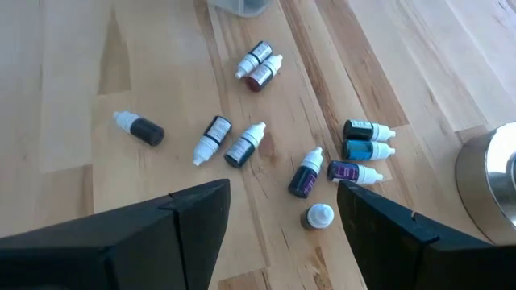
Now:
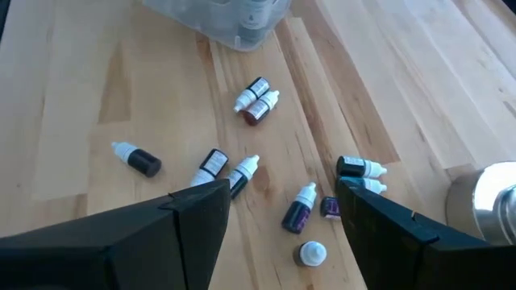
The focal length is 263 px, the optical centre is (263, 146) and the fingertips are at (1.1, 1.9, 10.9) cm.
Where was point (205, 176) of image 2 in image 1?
[209, 142]
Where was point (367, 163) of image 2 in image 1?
[375, 126]
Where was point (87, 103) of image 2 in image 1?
[86, 74]
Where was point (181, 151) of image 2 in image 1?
[184, 119]
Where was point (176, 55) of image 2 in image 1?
[173, 21]
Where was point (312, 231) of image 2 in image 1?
[319, 193]
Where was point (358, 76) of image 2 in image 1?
[364, 37]
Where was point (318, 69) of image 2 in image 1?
[322, 32]
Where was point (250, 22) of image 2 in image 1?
out of view
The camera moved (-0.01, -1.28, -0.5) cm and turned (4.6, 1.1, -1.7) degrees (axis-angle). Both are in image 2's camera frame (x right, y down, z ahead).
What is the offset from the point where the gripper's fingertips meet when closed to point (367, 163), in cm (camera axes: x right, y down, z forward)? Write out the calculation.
Same point in image 1: (375, 126)
Lens distortion: small
Without the rotation = (375, 126) rotated by (-4.6, -1.1, 1.7) degrees = (369, 150)
Disparity in y = 150 − 163 = -13 px
Pixels from centre = 150 − 146 = 4 px
Depth = (focal length × move down − pixels from centre × move ahead) / disparity = (263 × (-1.28) − 4 × (-0.5)) / (-13) = (-336.64 − (-2)) / (-13) = -334.64 / (-13) = 25.7 cm
Right of the camera = (x − centre x) × depth / focal length = (367 − 263) × 25.7 / 263 = 10.2 cm
Down from the camera = (y − centre y) × depth / focal length = (163 − 146) × 25.7 / 263 = 1.7 cm
From the fingertips = (right, down, depth) − fingertips = (10.2, 1.7, 25.7) − (1.1, 1.9, 10.9) = (9.1, -0.2, 14.8) cm
Is that point where the fingertips would close? no
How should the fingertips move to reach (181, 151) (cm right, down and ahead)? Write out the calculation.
Same point in image 1: (184, 119)
Lens distortion: small, but the shift is too small to rely on once the turn is undone
Depth ≈ 25.8 cm
Right of the camera = (x − centre x) × depth / focal length = (181 − 263) × 25.8 / 263 = -8.0 cm
Down from the camera = (y − centre y) × depth / focal length = (151 − 146) × 25.8 / 263 = 0.5 cm
From the fingertips = (right, down, depth) − fingertips = (-8.0, 0.5, 25.8) − (1.1, 1.9, 10.9) = (-9.1, -1.4, 14.9) cm
Is that point where the fingertips would close? no
